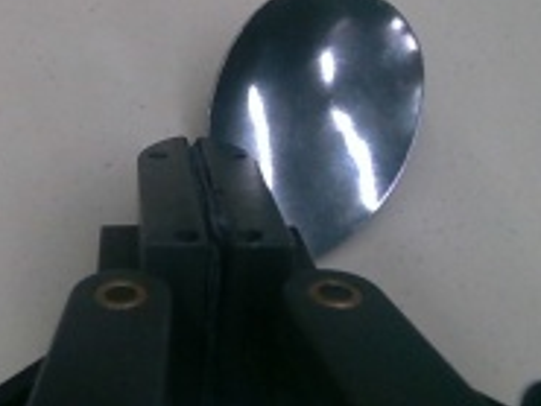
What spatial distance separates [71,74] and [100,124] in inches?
0.46

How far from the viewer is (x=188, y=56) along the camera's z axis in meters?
0.123

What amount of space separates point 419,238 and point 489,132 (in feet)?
0.091

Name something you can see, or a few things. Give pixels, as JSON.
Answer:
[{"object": "shiny dark metal spoon", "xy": [320, 115]}]

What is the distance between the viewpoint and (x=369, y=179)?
0.330ft

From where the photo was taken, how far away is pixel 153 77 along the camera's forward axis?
12.0cm

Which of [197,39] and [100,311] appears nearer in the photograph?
[100,311]

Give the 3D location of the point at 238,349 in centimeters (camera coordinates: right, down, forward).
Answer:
(-0.4, 1.8, 7.9)

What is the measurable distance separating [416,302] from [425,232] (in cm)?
1.3

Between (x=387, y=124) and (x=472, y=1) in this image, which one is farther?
(x=472, y=1)

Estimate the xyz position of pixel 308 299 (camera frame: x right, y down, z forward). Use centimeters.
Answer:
(0.4, 1.0, 7.3)

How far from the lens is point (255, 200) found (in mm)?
85

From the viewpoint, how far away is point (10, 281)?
0.102 metres

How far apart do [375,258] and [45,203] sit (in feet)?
0.189

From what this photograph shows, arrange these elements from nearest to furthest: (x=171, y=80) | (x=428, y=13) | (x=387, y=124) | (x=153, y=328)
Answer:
1. (x=153, y=328)
2. (x=387, y=124)
3. (x=171, y=80)
4. (x=428, y=13)

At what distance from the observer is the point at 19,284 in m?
0.102

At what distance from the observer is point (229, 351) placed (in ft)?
0.260

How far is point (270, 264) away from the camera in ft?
0.254
